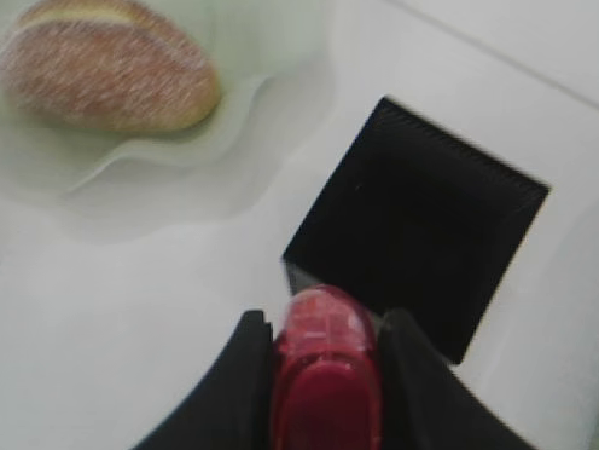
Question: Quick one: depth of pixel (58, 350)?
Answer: 30.8 centimeters.

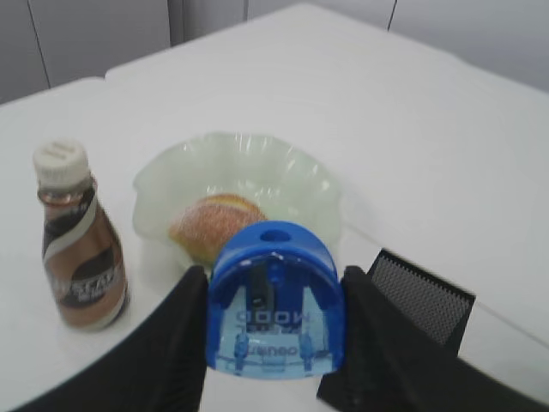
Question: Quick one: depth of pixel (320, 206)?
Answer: 47.2 centimeters.

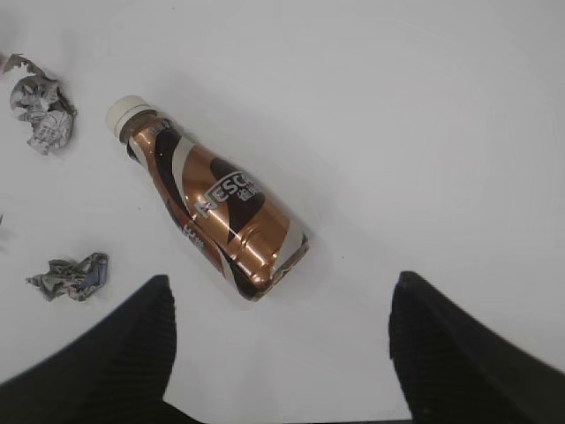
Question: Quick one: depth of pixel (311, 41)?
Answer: 33.0 centimeters.

